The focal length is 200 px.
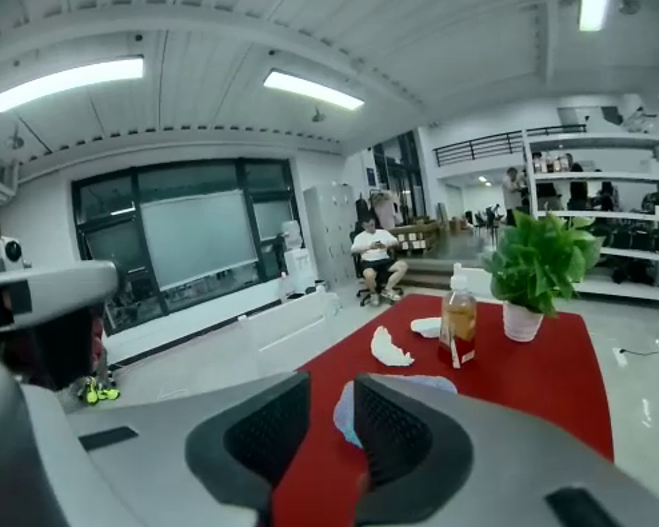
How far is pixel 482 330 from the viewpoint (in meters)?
0.429

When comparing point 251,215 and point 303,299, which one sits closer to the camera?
point 303,299

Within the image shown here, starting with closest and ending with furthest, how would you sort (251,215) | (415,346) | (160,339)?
1. (415,346)
2. (160,339)
3. (251,215)

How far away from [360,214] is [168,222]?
130.01 inches

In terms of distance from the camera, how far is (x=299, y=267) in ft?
9.983

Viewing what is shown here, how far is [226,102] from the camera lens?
6.297ft

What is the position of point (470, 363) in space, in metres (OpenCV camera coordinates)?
(0.289, 0.201, 0.332)

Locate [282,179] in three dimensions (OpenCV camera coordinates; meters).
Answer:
(-0.896, -1.608, 3.654)

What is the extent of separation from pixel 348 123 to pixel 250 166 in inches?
73.87

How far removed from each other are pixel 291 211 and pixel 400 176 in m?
3.230

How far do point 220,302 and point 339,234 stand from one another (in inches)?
88.90

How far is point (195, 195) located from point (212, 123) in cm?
108.7

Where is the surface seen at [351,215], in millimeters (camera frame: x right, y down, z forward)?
(413, -908, 3738)

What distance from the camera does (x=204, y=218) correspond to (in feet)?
9.179

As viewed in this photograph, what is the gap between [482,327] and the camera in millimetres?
438

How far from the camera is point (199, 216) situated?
2.750 m

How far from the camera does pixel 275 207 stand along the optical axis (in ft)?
11.712

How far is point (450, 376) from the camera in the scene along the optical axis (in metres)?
0.316

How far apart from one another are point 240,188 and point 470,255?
418.5 cm

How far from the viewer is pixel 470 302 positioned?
1.031 feet

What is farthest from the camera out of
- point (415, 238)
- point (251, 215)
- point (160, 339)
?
point (415, 238)

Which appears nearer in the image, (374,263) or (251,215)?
(374,263)

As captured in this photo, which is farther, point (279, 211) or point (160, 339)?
point (279, 211)
